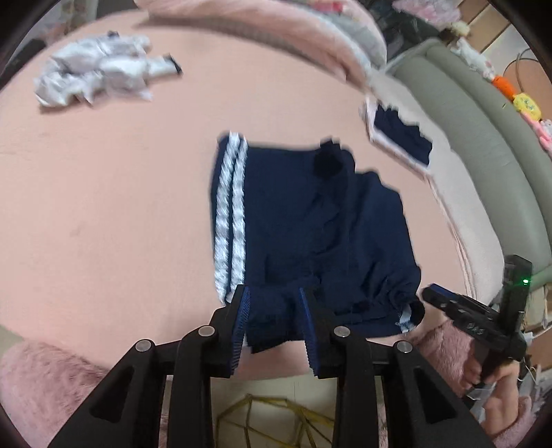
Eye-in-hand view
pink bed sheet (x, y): (103, 206)
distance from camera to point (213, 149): 23.2 cm
